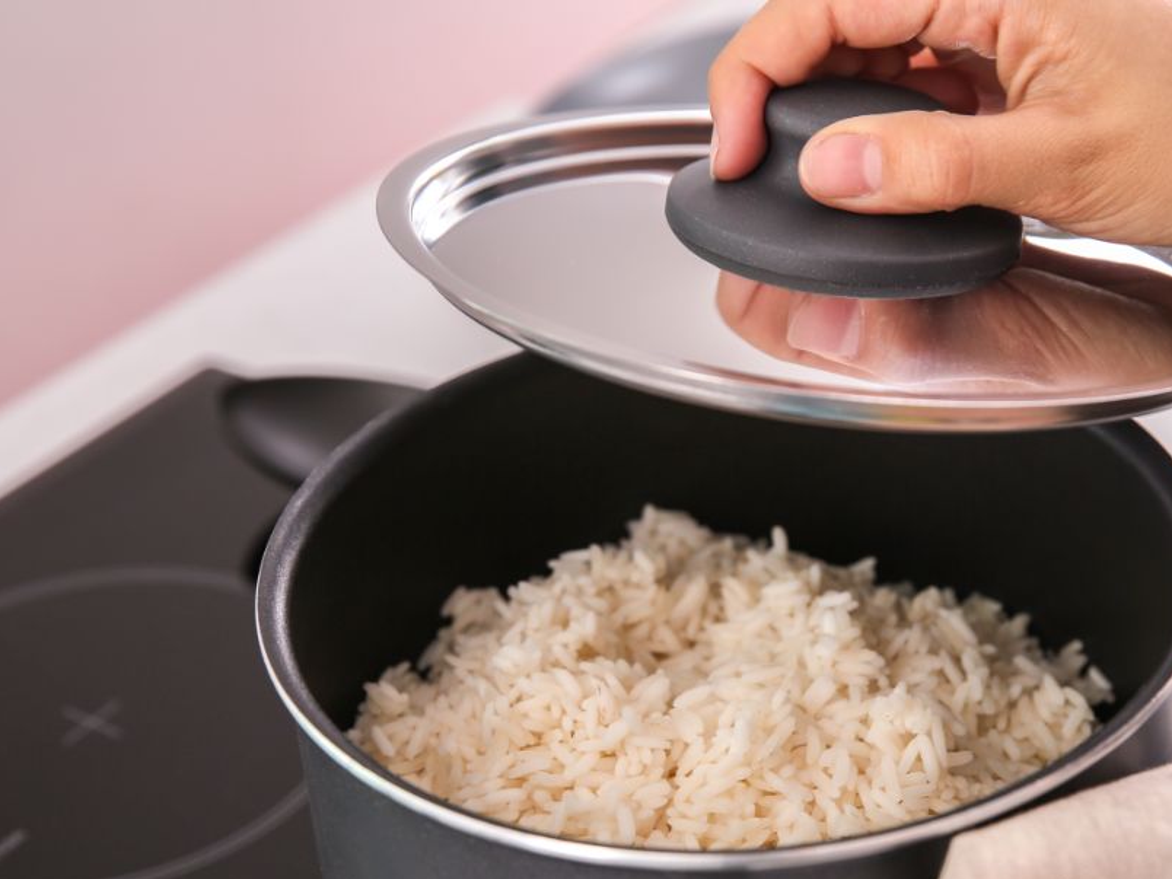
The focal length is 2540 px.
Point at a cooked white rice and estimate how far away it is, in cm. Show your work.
Pixel: (725, 696)
Edge pixels: (362, 707), (1107, 696)
Span in pixels = sqrt((1107 - 362)^2 + (707 - 696)^2) = 745 px
True span ≈ 17.6 cm
Depth = focal length * true span / span in pixels = 2540 * 17.6 / 745 = 60.0 cm
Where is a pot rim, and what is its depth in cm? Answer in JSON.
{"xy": [655, 857], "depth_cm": 47.2}
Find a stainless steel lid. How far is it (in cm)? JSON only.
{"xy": [812, 353], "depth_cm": 53.4}
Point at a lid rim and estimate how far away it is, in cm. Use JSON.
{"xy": [805, 401], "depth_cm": 50.2}
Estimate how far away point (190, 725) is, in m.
0.716
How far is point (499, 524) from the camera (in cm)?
66.7
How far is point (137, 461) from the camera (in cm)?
82.7
